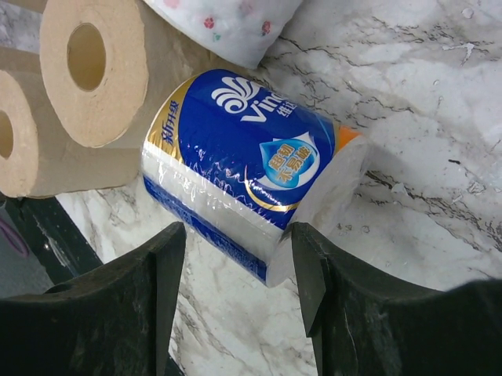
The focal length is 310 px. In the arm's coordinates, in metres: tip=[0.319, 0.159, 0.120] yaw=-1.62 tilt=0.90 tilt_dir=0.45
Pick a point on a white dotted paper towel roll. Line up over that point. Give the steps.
White dotted paper towel roll: at (238, 29)
Going straight down, the gripper lands at: (238, 227)
Offset right in the picture ≈ -0.023 m
Offset up in the picture ≈ 0.108 m
Picture right, in the arm's axes = (cos(yaw), sin(yaw)) = (cos(-1.62), sin(-1.62)) = (-0.049, -0.999)
Picture up, in the arm's axes = (-sin(yaw), cos(yaw)) = (0.999, -0.049)
Move = offset right × picture right + offset up × picture up = -0.023 × (-0.049, -0.999) + 0.108 × (0.999, -0.049) = (0.109, 0.018) m
Target = tip + move = (0.319, 0.159) + (0.109, 0.018) = (0.428, 0.177) m
Length of the move = √(0.109² + 0.018²) = 0.110 m
Lined up before moving (within 0.02 m)? 0.110 ≥ 0.02, so no
